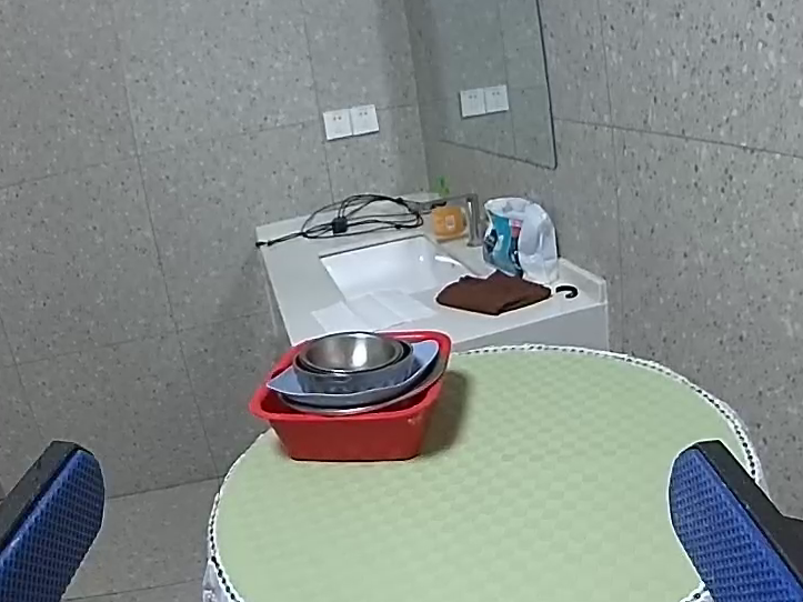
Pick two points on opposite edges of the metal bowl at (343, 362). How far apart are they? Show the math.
True size: about 14.0 cm
Edge pixels: (294, 363), (413, 363)
Apparent size = 413 - 294 = 119 px
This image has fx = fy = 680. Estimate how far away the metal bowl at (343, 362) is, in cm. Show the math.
Depth = focal length * true size / apparent size = 680 * 14.0 / 119 = 80.0 cm
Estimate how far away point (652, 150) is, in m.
1.04
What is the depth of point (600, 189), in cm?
123.7
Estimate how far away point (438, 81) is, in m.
2.04
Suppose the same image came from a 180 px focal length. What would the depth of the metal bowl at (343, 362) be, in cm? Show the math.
Depth = focal length * true size / apparent size = 180 * 14.0 / 119 = 21.2 cm
